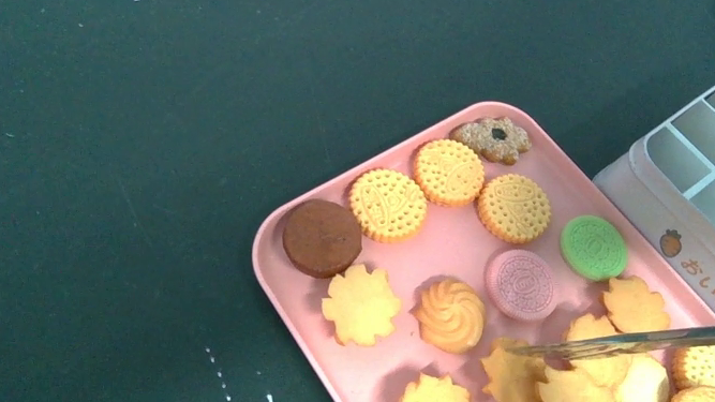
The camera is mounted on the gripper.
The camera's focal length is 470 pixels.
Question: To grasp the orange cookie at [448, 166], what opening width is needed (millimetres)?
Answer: 47 mm

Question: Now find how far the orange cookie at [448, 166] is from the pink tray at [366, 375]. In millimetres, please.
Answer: 138 mm

